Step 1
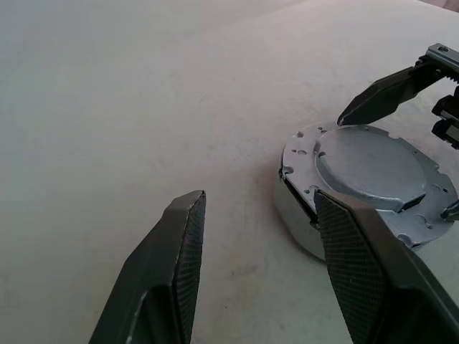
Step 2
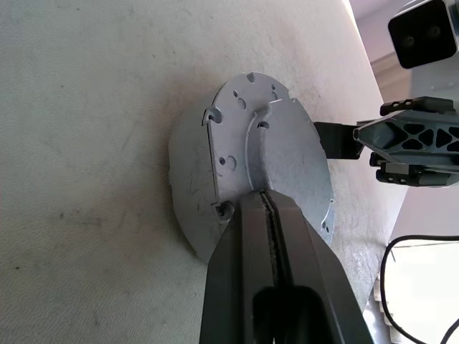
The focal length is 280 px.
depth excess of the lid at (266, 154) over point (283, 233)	4 cm
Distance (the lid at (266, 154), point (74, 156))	7 cm
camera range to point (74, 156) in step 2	9 cm
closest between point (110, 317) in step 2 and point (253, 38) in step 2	point (110, 317) in step 2
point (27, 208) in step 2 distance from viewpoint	8 cm
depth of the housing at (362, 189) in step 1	14 cm
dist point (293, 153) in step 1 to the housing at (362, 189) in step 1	4 cm
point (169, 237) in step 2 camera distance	11 cm
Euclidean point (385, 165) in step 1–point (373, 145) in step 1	2 cm
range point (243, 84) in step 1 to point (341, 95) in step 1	10 cm
